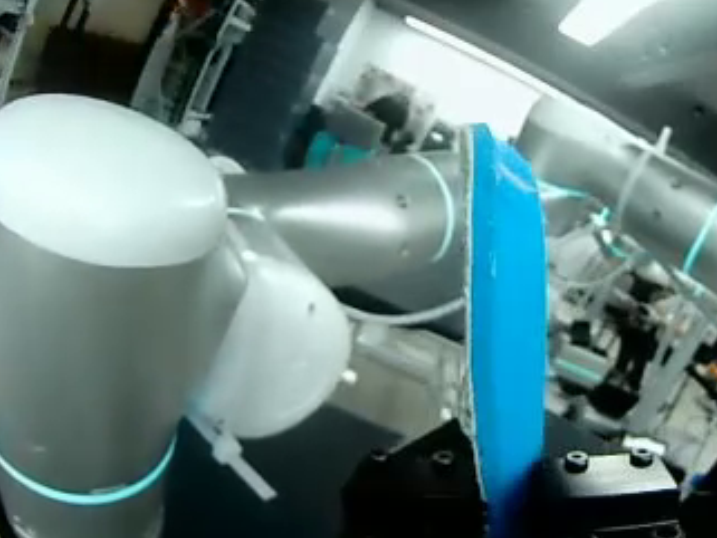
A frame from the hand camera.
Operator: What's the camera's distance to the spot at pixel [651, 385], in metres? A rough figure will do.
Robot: 1.81 m
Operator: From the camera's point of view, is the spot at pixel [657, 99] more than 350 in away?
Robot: no
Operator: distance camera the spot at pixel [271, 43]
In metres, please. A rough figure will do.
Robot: 1.79 m
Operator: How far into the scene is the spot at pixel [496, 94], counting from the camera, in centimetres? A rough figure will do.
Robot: 442 cm
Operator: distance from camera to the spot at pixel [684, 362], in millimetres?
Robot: 1732 mm
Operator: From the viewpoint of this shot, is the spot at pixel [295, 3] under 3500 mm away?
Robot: yes
